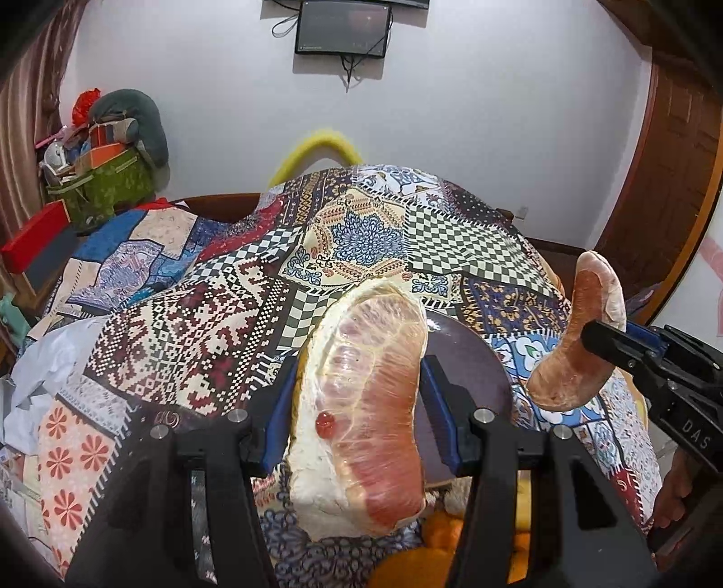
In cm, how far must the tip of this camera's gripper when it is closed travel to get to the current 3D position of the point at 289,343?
15.2

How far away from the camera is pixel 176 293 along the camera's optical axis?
279 mm

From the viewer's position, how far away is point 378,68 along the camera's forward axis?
0.977m

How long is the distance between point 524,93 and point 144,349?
5.805 ft

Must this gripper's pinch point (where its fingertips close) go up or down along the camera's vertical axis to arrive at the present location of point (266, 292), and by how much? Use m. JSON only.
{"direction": "up", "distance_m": 0.034}

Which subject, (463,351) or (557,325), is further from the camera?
(557,325)

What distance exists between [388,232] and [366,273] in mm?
135

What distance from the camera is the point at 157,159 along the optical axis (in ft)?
3.414

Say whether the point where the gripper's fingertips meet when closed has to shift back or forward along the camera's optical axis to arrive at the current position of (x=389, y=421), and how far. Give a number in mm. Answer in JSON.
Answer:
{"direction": "back", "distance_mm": 35}

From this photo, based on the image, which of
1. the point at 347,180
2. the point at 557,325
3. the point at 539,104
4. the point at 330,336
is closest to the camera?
the point at 330,336

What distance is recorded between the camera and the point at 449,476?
15.4cm

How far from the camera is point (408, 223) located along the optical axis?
486 mm

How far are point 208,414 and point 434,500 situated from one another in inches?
7.15

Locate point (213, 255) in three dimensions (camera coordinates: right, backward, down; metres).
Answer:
(-0.268, -0.447, -0.064)

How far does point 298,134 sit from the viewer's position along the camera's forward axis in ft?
3.853

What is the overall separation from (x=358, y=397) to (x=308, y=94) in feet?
4.484

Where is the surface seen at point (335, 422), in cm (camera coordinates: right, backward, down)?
(-0.9, -8.8, 4.5)

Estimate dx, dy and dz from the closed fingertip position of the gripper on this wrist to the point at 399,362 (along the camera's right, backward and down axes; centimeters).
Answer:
(1.6, 1.9, -0.5)

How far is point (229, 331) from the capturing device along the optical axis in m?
0.237

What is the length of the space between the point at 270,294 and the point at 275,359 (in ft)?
0.285

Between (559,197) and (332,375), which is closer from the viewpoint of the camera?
(332,375)

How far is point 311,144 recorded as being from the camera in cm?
119.8

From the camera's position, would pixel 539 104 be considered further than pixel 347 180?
Yes

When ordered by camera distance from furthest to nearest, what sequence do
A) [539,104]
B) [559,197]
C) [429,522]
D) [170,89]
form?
1. [559,197]
2. [539,104]
3. [170,89]
4. [429,522]

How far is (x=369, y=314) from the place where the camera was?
0.393 ft

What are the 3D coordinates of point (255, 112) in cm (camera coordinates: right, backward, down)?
(-51.3, -106.2, -85.6)

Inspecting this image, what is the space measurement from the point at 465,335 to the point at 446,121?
1313 mm
